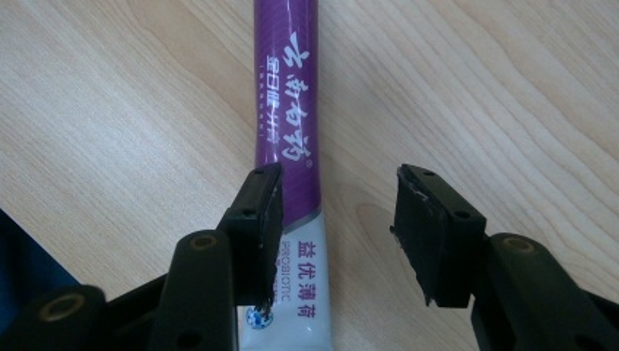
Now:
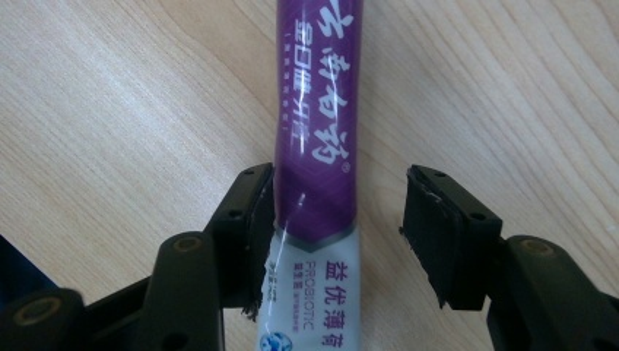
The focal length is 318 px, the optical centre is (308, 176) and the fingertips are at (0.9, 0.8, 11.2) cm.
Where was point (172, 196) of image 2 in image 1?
[174, 197]
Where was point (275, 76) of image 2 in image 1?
[254, 99]
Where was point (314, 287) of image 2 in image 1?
[289, 264]
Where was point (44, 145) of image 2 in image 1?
[69, 158]
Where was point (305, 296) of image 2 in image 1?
[282, 272]
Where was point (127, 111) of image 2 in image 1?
[137, 129]
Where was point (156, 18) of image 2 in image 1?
[162, 58]
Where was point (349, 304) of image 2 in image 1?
[319, 278]
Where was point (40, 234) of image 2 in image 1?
[61, 232]
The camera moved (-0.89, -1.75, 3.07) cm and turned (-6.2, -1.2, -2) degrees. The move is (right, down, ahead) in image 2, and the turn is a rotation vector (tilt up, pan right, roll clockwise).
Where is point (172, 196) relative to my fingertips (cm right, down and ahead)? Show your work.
Match in image 1: (174, 197)
Lens distortion: small
Without the rotation = (174, 197) rotated by (6.2, 1.2, 2) degrees = (182, 158)
Disparity in y = 158 - 196 = -38 px
Pixels from centre = 158 - 176 = -18 px
Depth = (focal length × move down - pixels from centre × move ahead) / disparity = (318 × (-1.75) - (-18) × 3.07) / (-38) = (-556.5 - (-55.26)) / (-38) = -501.24 / (-38) = 13.2 cm
Right of the camera = (x - centre x) × depth / focal length = (172 - 308) × 13.2 / 318 = -5.6 cm
Down from the camera = (y - centre y) × depth / focal length = (196 - 176) × 13.2 / 318 = 0.8 cm
Offset = (right, down, depth) - fingertips = (-5.6, 0.8, 13.2) - (0.9, 0.8, 11.2) = (-6.5, 0.0, 2.0) cm
Would closing now pinch that exact spot? no
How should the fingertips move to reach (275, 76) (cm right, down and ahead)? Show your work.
Match in image 1: (254, 99)
Lens distortion: small
Without the rotation = (254, 99) rotated by (6.2, 1.2, 2) degrees = (263, 60)
Disparity in y = 60 - 76 = -16 px
Pixels from centre = 60 - 176 = -116 px
Depth = (focal length × move down - pixels from centre × move ahead) / disparity = (318 × (-1.75) - (-116) × 3.07) / (-16) = (-556.5 - (-356.12)) / (-16) = -200.38 / (-16) = 12.5 cm
Right of the camera = (x - centre x) × depth / focal length = (275 - 308) × 12.5 / 318 = -1.3 cm
Down from the camera = (y - centre y) × depth / focal length = (76 - 176) × 12.5 / 318 = -3.9 cm
Offset = (right, down, depth) - fingertips = (-1.3, -3.9, 12.5) - (0.9, 0.8, 11.2) = (-2.2, -4.7, 1.3) cm
Would closing now pinch that exact spot? no
